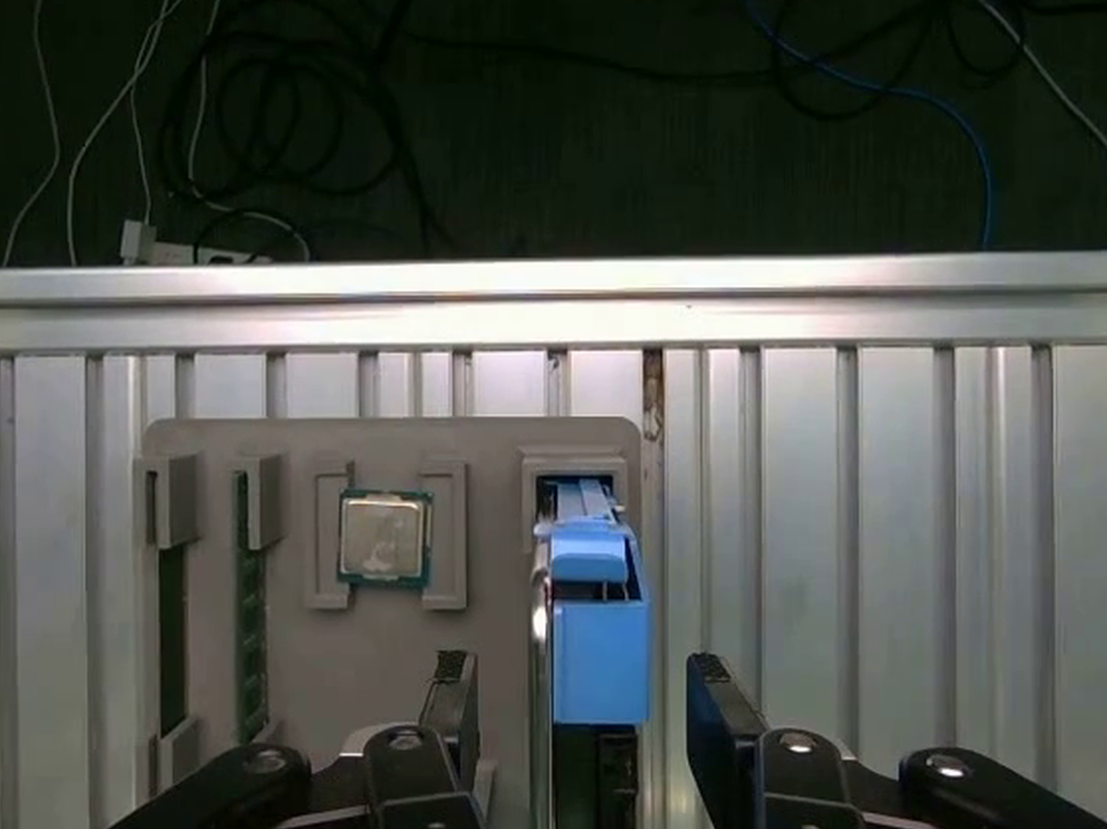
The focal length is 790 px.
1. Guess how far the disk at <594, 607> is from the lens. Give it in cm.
16.8 centimeters.
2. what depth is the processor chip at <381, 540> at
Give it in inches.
12.2 inches.
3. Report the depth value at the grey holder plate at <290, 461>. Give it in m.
0.322 meters.
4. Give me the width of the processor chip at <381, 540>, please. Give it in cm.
3.6 centimeters.
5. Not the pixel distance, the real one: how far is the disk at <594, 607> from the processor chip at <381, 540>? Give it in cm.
16.0 centimeters.
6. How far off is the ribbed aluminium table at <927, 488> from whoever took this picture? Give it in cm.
32.4 centimeters.
